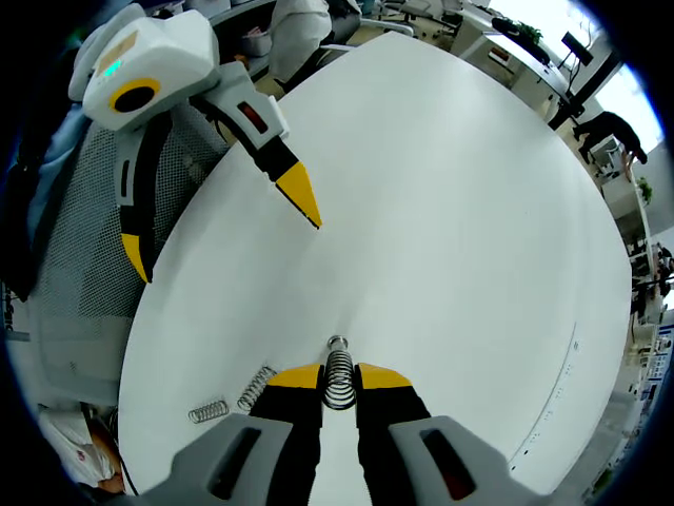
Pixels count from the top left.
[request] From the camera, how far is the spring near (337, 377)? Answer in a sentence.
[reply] From where the picture was taken, the spring near (337, 377) is about 10.0cm away.
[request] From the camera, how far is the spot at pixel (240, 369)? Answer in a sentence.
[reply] From where the picture was taken, the spot at pixel (240, 369) is about 17.7cm away.
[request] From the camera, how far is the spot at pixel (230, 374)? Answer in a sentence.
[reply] From where the picture was taken, the spot at pixel (230, 374) is about 17.5cm away.
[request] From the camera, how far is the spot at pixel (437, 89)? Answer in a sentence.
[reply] From where the picture was taken, the spot at pixel (437, 89) is about 25.9cm away.
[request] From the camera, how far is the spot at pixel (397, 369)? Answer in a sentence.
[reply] From where the picture was taken, the spot at pixel (397, 369) is about 18.4cm away.
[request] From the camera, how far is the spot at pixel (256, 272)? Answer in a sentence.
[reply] From where the picture was taken, the spot at pixel (256, 272) is about 19.4cm away.
